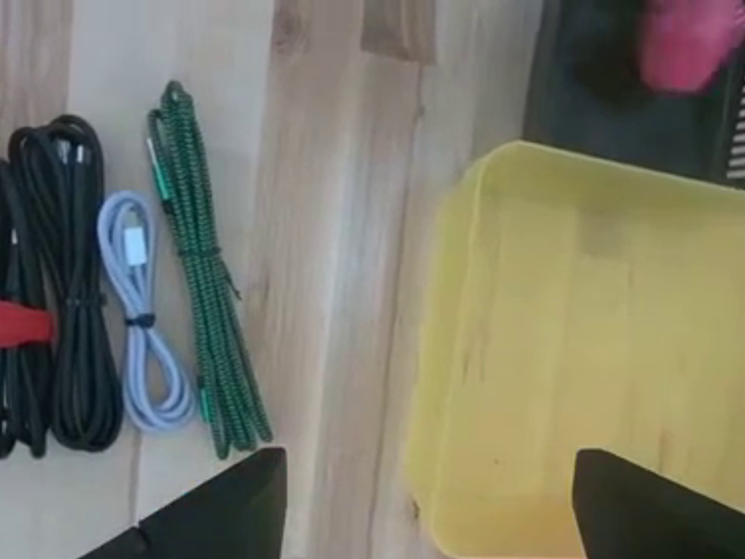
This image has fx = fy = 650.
- Is a leftward sweep from the image centre the one that risks meeting the black basket at x=597, y=115?
- No
- Would swinging the camera left bring the black basket at x=597, y=115 closer to the middle of the image?
- No
- Suppose I mirror this picture across its vertical axis. Would the yellow plastic tray at x=668, y=318 then appear on the right or left?
- Left
